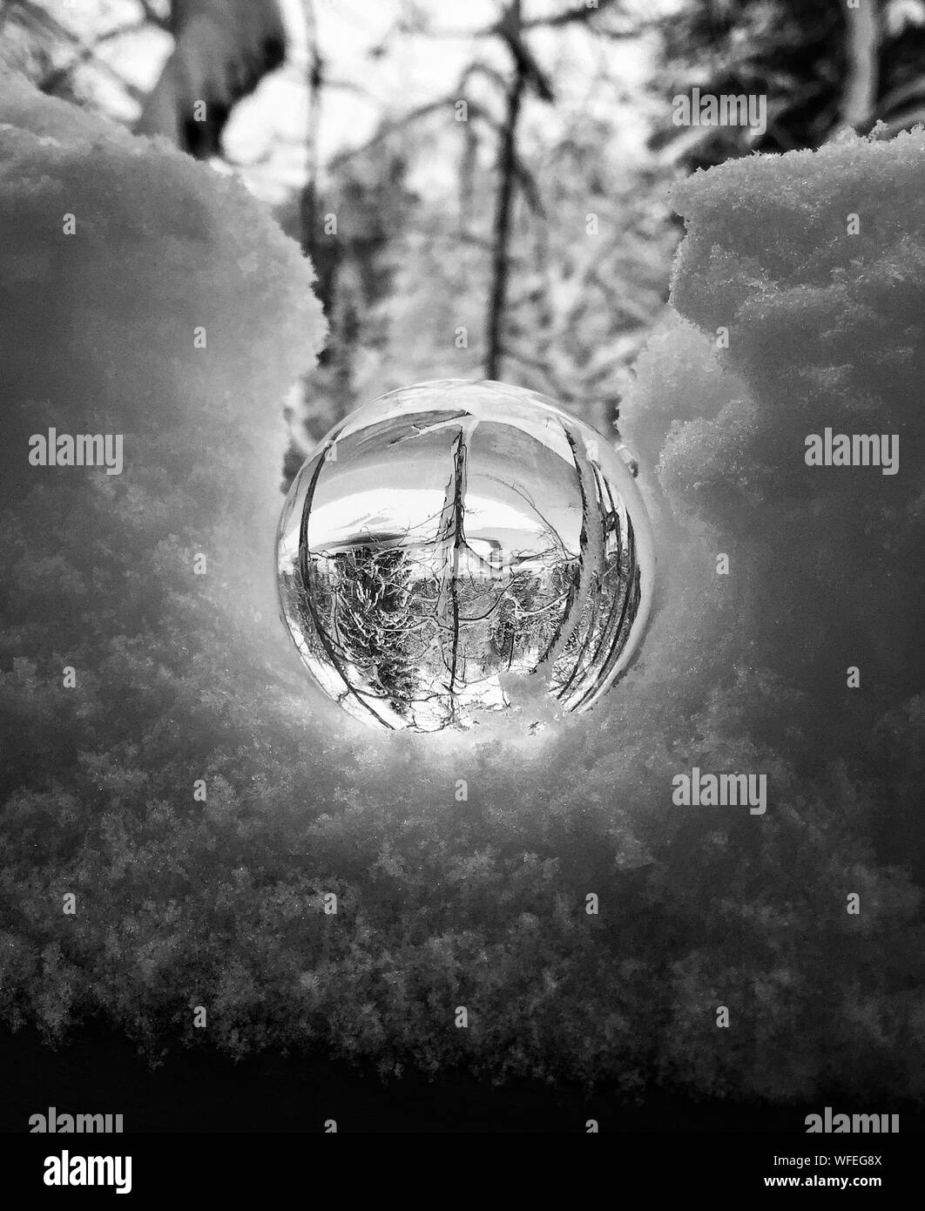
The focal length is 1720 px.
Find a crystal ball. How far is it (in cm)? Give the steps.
Position in the image: (462, 555)
Edges: (280, 580), (646, 533)
Span in the image = √((646 - 280)² + (580 - 533)²) = 369 px
Physical span ≈ 7.9 cm
Distance = focal length × physical span / span in the image = 1720 × 7.9 / 369 = 36.8 cm
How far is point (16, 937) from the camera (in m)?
0.34
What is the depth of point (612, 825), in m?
0.34
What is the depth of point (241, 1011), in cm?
33.3
